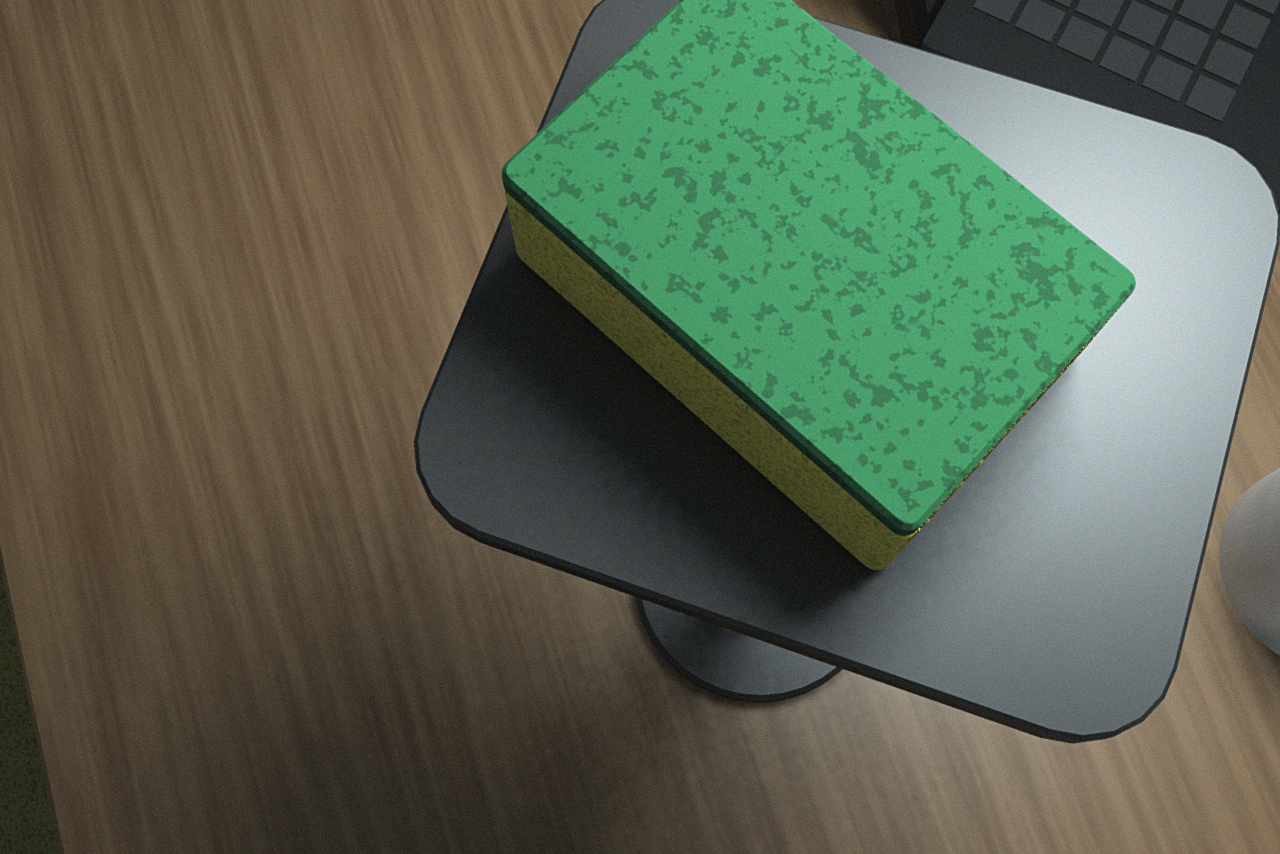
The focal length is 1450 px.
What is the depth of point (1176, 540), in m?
0.28
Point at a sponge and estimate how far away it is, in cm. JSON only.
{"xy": [808, 261], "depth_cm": 25.6}
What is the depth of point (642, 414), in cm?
28.6
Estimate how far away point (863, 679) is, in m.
0.54
